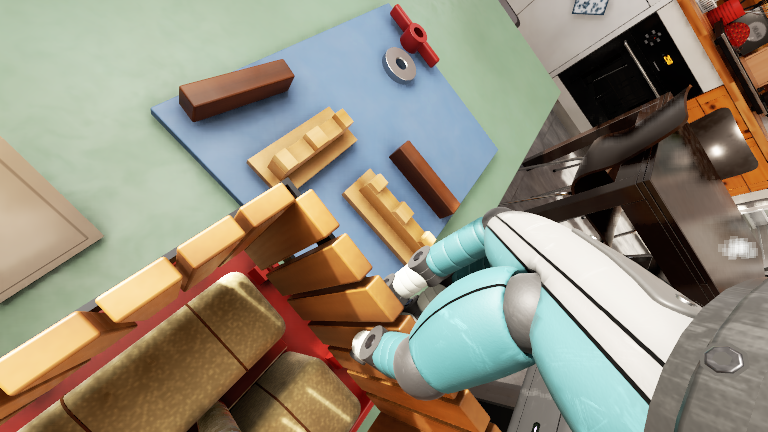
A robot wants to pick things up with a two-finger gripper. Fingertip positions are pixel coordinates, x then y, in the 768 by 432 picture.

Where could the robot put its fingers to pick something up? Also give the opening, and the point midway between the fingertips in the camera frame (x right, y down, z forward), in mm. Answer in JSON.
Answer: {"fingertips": [[379, 48], [415, 86]], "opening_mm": 79, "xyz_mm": [22, -233, 502]}

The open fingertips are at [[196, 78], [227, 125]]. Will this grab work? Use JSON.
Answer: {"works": true}

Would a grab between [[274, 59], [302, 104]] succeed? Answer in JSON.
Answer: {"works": false, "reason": "off_balance"}

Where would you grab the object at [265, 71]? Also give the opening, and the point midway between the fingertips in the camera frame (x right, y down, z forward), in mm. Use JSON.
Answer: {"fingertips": [[225, 68], [256, 118]], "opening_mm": 62, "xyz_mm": [-156, -134, 348]}

